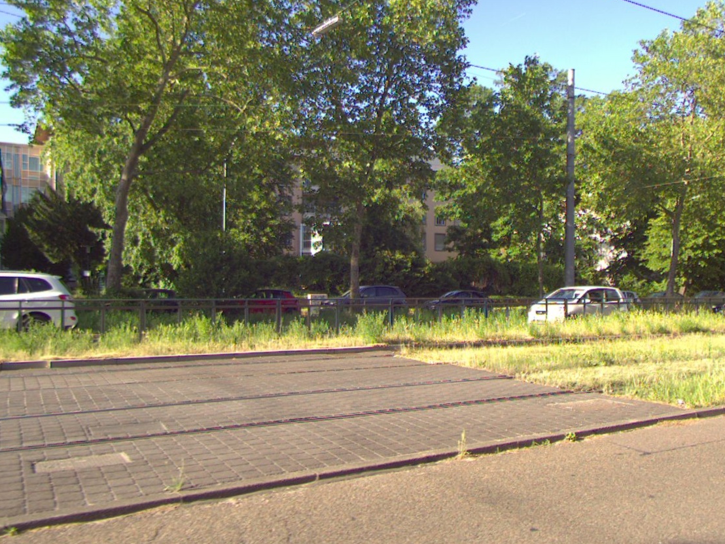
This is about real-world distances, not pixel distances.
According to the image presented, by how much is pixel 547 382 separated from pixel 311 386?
3130mm

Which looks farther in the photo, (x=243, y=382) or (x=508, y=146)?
(x=508, y=146)

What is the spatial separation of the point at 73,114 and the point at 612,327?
18734 mm

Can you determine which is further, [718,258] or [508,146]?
[718,258]

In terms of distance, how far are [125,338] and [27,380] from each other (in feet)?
11.5

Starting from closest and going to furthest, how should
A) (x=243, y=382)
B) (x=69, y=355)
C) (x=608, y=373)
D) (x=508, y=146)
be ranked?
(x=243, y=382) < (x=608, y=373) < (x=69, y=355) < (x=508, y=146)

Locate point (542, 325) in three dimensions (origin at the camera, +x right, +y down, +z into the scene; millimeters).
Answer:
(4389, 1241, 15731)

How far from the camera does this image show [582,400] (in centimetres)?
734

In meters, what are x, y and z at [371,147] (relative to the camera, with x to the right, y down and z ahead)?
(0.41, -5.14, 27.75)

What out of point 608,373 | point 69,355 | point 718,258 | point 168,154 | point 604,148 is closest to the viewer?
point 608,373

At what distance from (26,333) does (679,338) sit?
13.8 meters

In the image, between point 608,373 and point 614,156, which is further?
point 614,156

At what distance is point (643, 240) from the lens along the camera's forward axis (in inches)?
2204

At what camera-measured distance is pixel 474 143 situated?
36.1 metres

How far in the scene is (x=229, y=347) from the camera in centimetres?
1149

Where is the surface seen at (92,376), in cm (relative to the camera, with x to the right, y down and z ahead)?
(-362, 134, 860)

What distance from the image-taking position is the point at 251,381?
8.28m

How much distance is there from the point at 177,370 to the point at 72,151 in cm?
3028

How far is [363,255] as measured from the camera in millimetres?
45022

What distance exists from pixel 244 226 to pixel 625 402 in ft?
179

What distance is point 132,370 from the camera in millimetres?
9240

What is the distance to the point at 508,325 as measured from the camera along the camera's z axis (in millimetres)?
15735

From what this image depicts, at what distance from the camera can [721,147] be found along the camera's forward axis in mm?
36202
